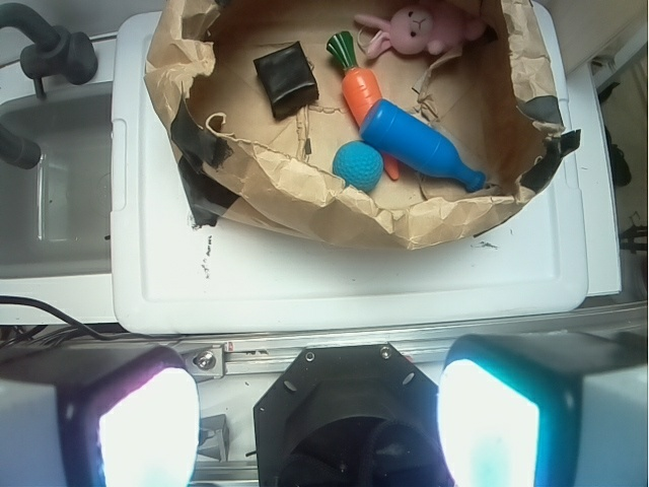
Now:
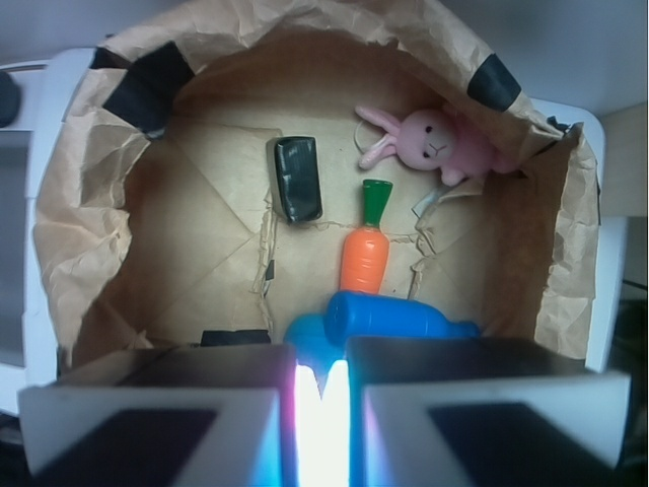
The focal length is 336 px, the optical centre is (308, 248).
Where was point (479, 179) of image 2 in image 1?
[457, 46]
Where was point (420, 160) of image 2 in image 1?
[409, 41]
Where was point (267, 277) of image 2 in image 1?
[306, 151]
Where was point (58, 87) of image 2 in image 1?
[133, 42]
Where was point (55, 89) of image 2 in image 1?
[131, 44]
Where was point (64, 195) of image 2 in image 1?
[171, 34]
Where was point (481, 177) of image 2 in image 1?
[458, 44]
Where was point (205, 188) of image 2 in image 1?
[250, 92]
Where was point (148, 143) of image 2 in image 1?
[218, 15]
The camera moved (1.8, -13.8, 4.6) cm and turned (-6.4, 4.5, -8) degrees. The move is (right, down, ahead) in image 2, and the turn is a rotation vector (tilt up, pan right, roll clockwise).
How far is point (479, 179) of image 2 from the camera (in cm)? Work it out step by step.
Match in image 1: (457, 46)
Lens distortion: too large to triangulate
Depth by eye: about 22.0 cm
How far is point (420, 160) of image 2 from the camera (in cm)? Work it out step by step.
Match in image 1: (409, 41)
Lens distortion: too large to triangulate
Depth by eye: about 22.1 cm
